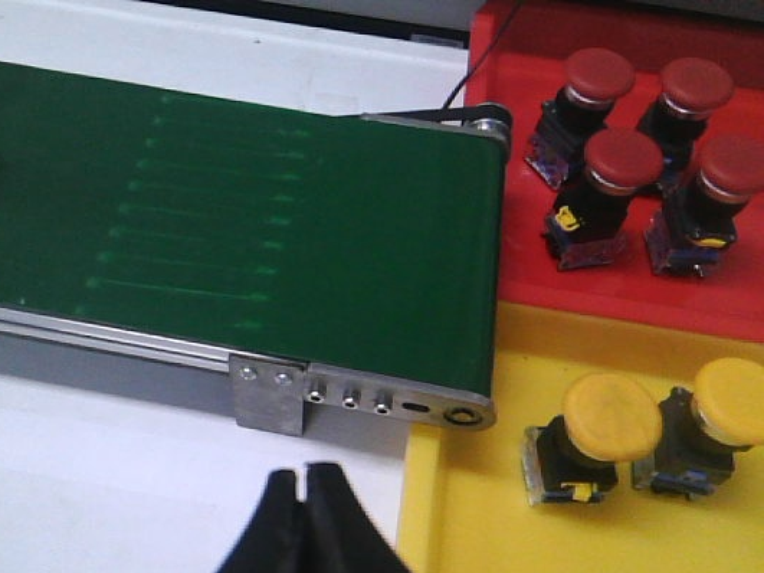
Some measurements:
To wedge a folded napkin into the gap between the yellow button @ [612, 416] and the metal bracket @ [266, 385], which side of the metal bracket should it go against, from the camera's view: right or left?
right
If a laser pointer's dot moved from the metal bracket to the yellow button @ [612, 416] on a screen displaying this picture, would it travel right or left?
right
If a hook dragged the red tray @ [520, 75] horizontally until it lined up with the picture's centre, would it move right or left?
left
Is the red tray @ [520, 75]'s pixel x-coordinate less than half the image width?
no
